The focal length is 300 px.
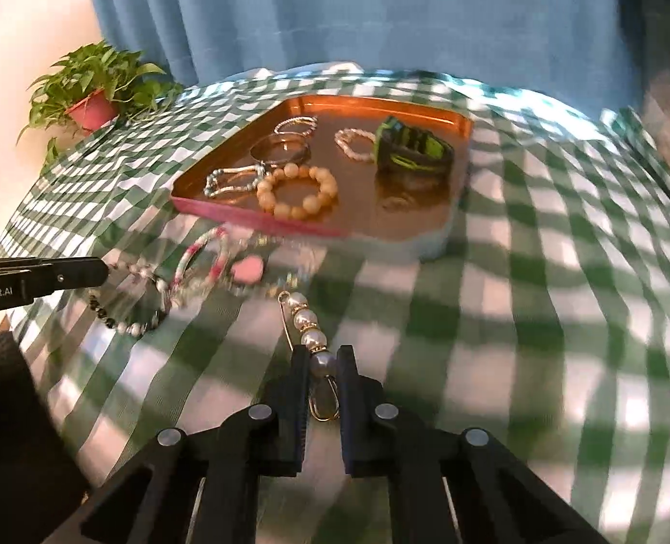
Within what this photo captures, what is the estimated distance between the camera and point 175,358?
0.147m

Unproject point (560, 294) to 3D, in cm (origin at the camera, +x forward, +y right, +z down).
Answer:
(14.3, 13.9, 1.3)

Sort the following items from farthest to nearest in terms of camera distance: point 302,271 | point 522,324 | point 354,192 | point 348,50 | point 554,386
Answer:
1. point 348,50
2. point 354,192
3. point 302,271
4. point 522,324
5. point 554,386

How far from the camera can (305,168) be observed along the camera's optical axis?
0.805 feet

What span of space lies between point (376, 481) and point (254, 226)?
0.175 meters

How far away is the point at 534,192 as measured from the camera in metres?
0.210

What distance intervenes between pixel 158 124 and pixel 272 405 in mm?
647

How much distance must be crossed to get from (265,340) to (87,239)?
251 millimetres

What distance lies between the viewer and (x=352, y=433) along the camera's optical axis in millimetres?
70

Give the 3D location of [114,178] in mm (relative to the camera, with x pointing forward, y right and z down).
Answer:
(346, -338, -147)

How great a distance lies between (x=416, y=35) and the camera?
0.353m

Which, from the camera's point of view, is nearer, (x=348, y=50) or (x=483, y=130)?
(x=483, y=130)

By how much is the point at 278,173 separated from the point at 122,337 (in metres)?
0.183

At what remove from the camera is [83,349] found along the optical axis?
0.155 meters

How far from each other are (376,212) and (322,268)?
0.064 m

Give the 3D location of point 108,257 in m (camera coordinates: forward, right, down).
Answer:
(0.216, -0.210, -0.015)

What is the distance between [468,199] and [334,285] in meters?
0.128

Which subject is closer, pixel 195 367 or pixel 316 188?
pixel 195 367

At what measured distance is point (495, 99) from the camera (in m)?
0.378

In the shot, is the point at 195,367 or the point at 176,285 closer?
the point at 195,367

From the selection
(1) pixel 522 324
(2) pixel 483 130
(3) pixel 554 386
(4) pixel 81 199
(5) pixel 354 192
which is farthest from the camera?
(4) pixel 81 199

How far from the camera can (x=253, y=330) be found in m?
0.154

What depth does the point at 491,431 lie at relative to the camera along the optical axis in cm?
9.7
